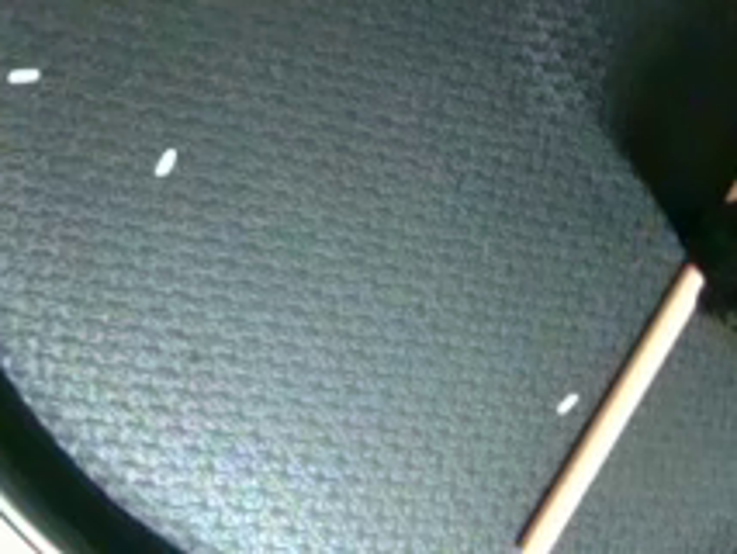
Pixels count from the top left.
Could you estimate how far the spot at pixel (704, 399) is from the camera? 13 inches
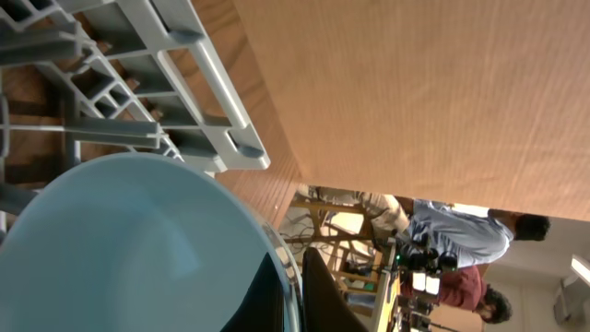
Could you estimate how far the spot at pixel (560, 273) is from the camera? 125 inches
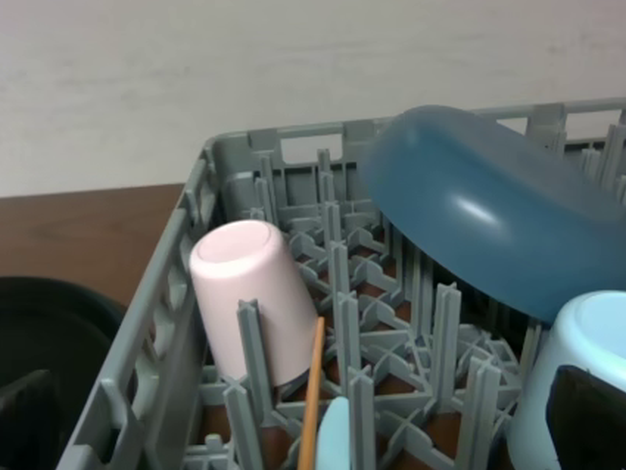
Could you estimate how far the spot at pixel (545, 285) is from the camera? 9 inches
